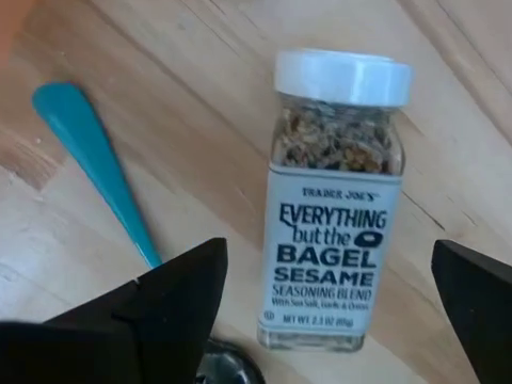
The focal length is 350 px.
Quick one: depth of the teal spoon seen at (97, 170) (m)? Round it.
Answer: 0.14 meters.
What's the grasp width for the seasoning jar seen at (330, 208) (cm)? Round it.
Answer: Probably around 4 centimeters.
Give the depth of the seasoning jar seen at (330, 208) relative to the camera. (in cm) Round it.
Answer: The seasoning jar seen at (330, 208) sits about 11 centimeters away.
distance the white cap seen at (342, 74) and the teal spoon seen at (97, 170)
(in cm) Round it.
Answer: It comes to 11 centimeters.
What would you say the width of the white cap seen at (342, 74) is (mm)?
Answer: Roughly 14 millimeters.
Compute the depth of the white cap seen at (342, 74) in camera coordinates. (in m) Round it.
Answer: The white cap seen at (342, 74) sits about 0.10 meters away.
